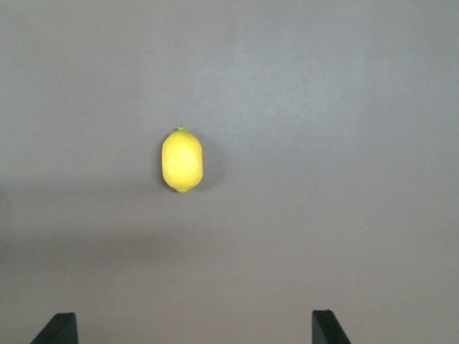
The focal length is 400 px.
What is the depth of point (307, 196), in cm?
61.4
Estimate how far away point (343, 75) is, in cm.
59.8
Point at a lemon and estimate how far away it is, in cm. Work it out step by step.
Pixel: (182, 148)
Edge pixels: (182, 127), (182, 192)
Size in the image = 192 - 127 = 65 px
Actual size ≈ 9.2 cm
Distance = focal length × actual size / size in the image = 400 × 9.2 / 65 = 56.6 cm
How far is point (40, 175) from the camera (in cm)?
59.4
